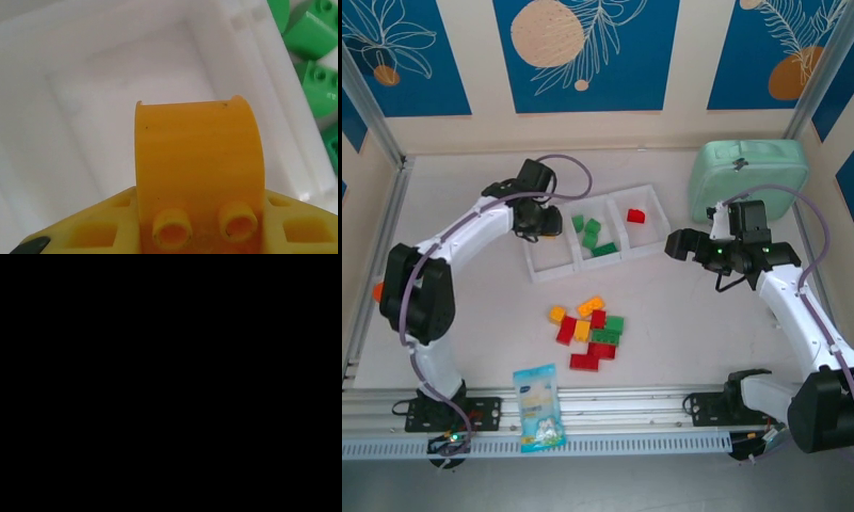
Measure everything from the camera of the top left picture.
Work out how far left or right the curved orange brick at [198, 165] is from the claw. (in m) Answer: 0.001 m left
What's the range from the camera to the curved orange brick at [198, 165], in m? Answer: about 0.069 m
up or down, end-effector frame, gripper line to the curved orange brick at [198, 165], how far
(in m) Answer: 0.028 m up
